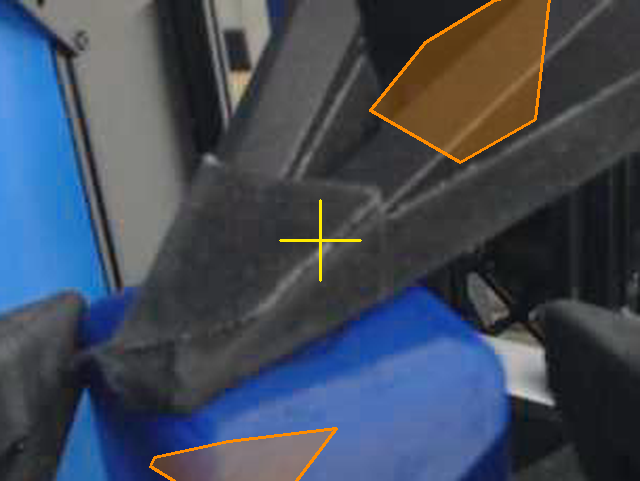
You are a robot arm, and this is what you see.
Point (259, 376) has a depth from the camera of 5.7 inches.
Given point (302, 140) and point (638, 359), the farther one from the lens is point (302, 140).
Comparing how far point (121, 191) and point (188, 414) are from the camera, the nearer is point (188, 414).
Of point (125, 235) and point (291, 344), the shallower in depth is point (291, 344).
